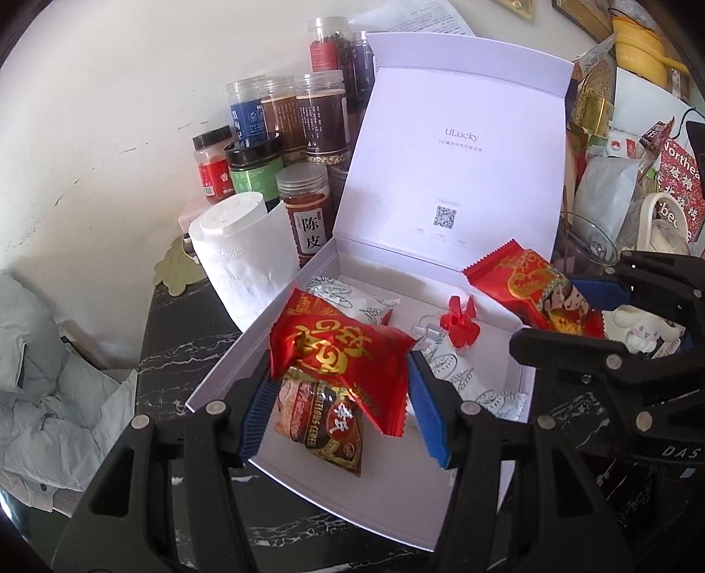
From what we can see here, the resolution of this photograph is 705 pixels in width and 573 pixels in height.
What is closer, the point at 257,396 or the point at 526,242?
the point at 257,396

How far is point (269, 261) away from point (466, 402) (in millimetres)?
188

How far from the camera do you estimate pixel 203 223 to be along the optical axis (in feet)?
0.664

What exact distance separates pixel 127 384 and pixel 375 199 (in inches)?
25.70

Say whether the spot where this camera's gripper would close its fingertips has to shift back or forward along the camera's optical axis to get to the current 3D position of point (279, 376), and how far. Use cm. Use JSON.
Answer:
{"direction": "back", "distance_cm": 3.4}

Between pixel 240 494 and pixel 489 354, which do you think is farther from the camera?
pixel 489 354

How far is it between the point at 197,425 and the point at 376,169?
263mm

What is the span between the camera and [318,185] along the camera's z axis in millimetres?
279

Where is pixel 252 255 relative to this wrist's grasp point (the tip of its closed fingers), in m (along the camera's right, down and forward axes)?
(-0.073, -0.056, 0.077)

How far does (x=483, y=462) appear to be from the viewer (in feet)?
0.160

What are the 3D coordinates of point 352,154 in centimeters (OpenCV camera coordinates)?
(1.0, -15.9, 30.9)

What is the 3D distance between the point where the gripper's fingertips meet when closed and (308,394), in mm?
70

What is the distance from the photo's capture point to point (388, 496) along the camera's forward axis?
15.4 cm

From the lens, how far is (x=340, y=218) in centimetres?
28.3

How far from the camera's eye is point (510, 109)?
0.655 ft

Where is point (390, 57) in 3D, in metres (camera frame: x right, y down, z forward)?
(0.053, -0.255, 0.224)

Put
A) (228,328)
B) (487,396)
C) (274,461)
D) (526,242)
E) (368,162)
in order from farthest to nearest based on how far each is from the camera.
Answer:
(228,328)
(368,162)
(526,242)
(274,461)
(487,396)

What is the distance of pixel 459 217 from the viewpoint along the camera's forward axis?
235 millimetres

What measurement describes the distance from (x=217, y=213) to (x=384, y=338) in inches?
7.13

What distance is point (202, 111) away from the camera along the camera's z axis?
314 millimetres

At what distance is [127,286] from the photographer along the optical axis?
0.450 m

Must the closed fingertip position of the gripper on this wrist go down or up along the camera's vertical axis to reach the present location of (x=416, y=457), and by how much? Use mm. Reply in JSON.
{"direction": "down", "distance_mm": 102}

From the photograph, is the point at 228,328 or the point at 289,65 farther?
the point at 289,65

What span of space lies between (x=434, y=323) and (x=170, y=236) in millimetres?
466

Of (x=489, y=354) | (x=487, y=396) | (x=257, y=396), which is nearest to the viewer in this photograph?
(x=257, y=396)

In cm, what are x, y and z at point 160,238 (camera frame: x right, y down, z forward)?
(-34.5, -8.3, 42.1)

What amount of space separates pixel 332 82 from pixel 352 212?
0.520ft
